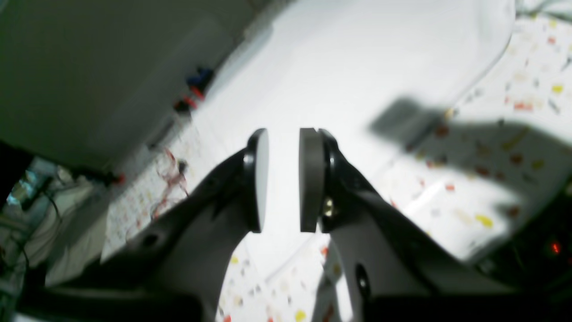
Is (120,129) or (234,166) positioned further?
(120,129)

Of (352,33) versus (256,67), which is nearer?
(352,33)

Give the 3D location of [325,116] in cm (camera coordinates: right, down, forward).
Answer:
(4.9, -6.5, 33.8)

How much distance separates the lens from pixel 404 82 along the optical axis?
28.8 cm

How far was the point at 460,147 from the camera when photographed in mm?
216

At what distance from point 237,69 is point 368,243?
2.010 feet

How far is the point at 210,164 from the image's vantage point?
0.463 metres

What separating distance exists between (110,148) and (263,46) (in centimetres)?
54.0

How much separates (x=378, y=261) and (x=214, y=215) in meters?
0.049

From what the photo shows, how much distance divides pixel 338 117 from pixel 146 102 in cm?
61.5

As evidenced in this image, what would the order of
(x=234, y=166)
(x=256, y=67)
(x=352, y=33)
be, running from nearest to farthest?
(x=234, y=166) < (x=352, y=33) < (x=256, y=67)

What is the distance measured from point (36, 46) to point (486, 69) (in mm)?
818

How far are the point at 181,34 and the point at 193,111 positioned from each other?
215 mm

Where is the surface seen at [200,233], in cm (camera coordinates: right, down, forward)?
(-2.5, 1.9, 6.8)

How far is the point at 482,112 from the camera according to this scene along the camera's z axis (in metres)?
0.219

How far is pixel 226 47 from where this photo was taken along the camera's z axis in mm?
715

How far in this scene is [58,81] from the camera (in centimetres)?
57.1

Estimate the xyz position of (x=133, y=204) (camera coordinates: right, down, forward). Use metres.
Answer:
(-0.363, 0.094, 0.558)

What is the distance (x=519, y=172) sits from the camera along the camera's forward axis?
18.1cm

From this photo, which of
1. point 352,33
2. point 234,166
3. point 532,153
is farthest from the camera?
point 352,33

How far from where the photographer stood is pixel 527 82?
210 mm

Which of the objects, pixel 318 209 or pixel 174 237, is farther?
pixel 318 209

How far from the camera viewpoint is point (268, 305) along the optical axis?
0.252 meters
